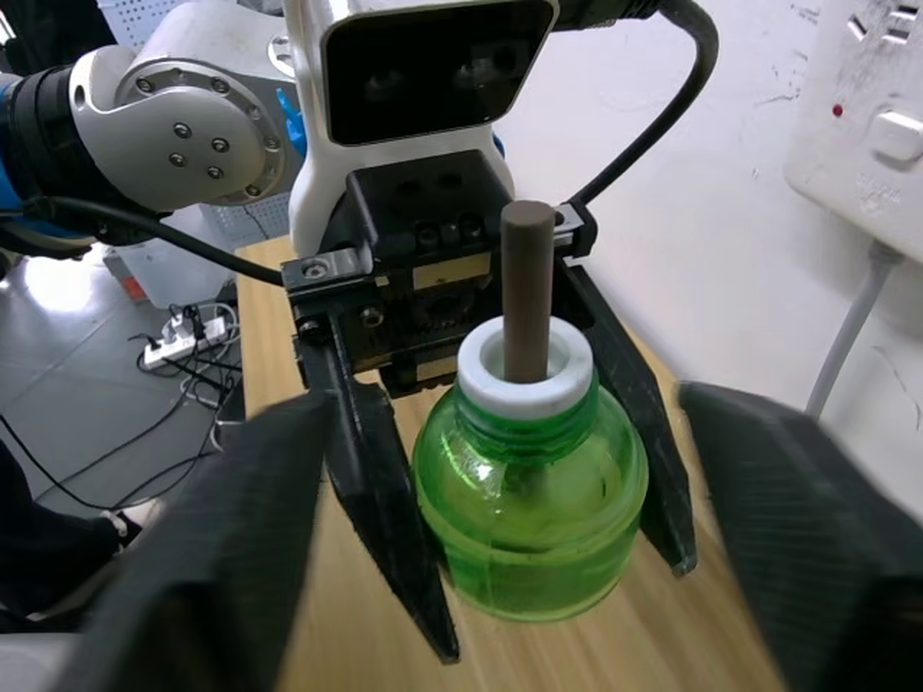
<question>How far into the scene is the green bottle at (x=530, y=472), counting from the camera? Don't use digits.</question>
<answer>nine centimetres</answer>
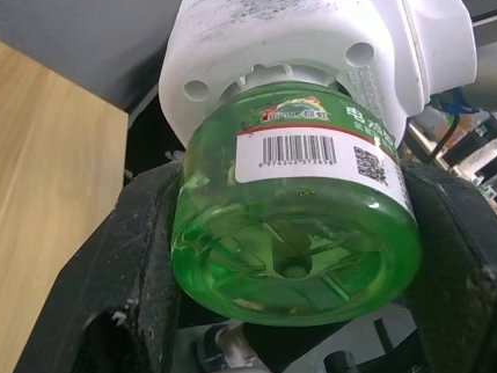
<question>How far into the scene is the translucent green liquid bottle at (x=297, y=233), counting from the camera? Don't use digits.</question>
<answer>seven centimetres</answer>
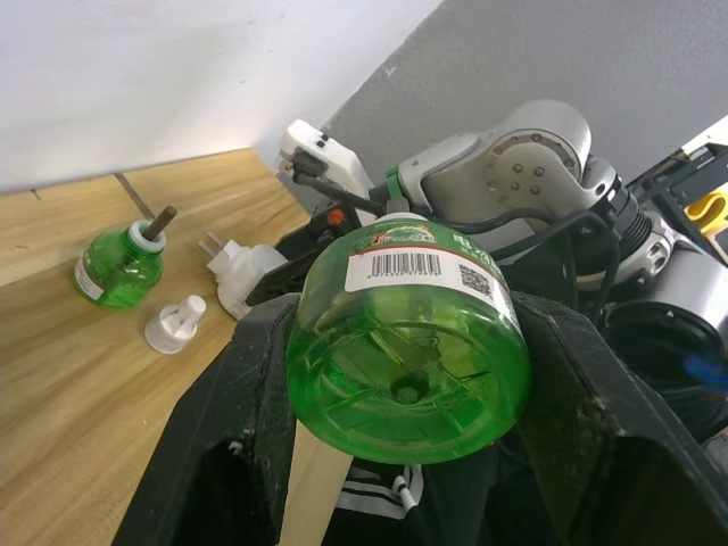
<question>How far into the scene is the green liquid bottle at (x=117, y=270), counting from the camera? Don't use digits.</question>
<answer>twenty-seven centimetres</answer>
